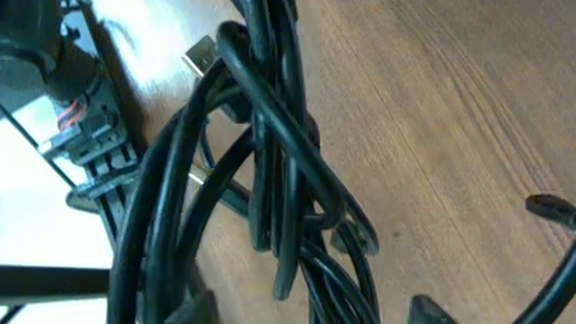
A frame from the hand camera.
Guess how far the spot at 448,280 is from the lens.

16.3 in

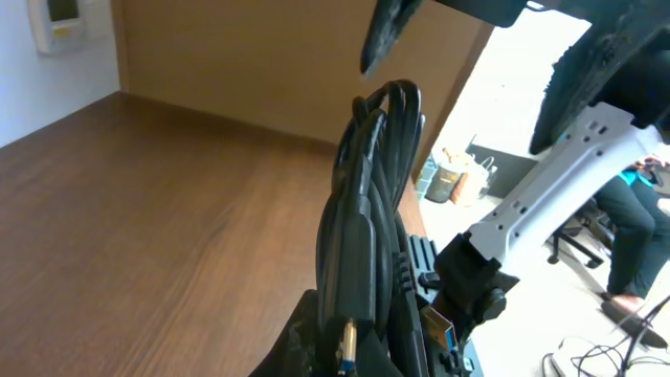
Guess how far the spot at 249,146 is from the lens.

32.3 in

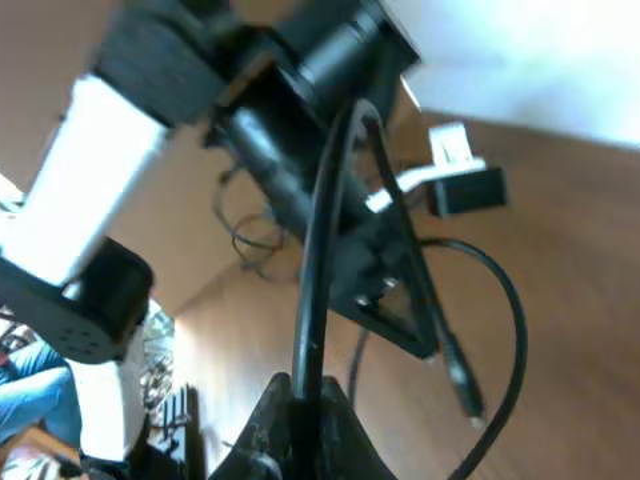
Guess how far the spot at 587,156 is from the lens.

23.6 in

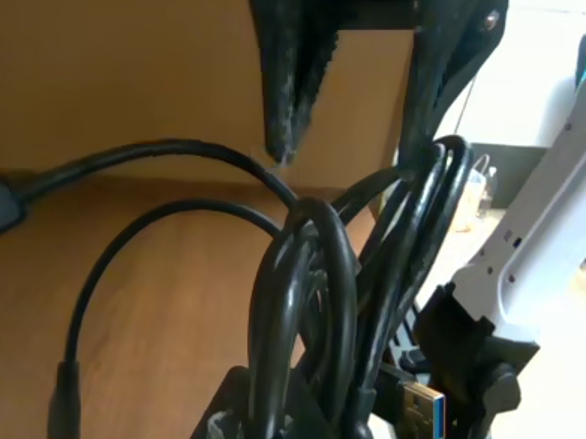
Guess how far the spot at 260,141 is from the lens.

35.3 in

